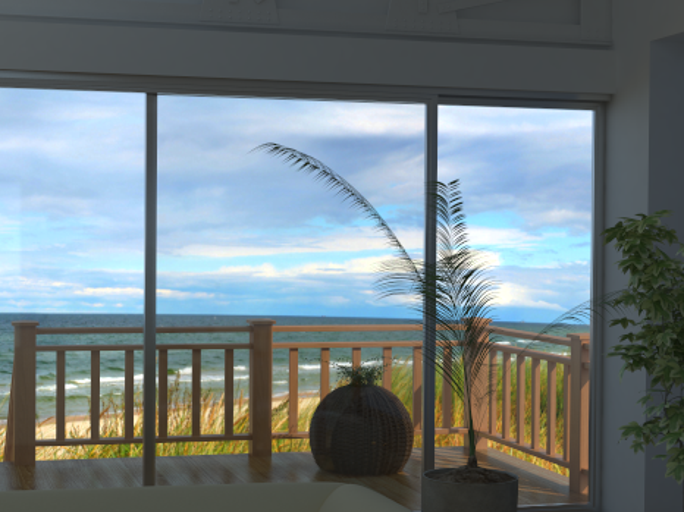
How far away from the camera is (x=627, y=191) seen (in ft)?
19.9

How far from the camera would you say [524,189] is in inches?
243

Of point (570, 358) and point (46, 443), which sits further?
point (570, 358)

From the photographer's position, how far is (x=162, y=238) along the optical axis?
563cm

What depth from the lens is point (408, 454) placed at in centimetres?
597

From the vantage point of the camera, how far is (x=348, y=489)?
133 inches

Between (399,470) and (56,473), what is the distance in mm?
1551

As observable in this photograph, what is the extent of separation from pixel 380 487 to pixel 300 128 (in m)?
1.67

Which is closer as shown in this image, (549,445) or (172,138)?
(172,138)

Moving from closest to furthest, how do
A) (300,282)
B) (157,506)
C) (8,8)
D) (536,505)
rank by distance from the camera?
(157,506)
(8,8)
(300,282)
(536,505)

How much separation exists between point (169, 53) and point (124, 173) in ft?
1.81

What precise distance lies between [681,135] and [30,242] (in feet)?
9.61

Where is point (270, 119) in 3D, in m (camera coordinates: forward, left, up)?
(5.76, 0.32, 0.60)

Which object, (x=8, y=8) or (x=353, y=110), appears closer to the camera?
(x=8, y=8)

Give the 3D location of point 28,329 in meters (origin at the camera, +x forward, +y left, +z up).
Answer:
(5.47, 1.33, -0.31)

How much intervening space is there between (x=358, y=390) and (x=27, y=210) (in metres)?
1.68

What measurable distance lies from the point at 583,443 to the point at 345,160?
180cm

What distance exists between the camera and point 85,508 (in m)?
3.20

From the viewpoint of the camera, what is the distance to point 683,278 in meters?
3.86

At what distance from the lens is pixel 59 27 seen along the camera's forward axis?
5418mm

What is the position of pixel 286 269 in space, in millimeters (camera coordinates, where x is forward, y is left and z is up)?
(5791, 246, -59)

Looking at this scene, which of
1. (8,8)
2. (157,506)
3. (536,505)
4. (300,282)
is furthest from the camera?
(536,505)

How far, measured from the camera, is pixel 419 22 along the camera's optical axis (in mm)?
5931
